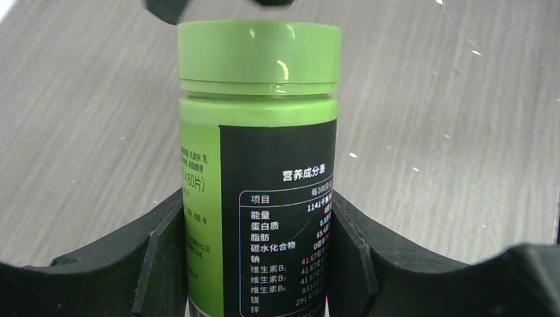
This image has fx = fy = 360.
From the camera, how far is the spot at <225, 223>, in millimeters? 99mm
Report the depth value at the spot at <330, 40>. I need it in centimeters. 9.5cm
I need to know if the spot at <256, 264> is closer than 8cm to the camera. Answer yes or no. no
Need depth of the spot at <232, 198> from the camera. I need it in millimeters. 96mm
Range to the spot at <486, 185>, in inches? 13.7in
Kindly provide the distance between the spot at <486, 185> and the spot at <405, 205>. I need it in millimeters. 80mm
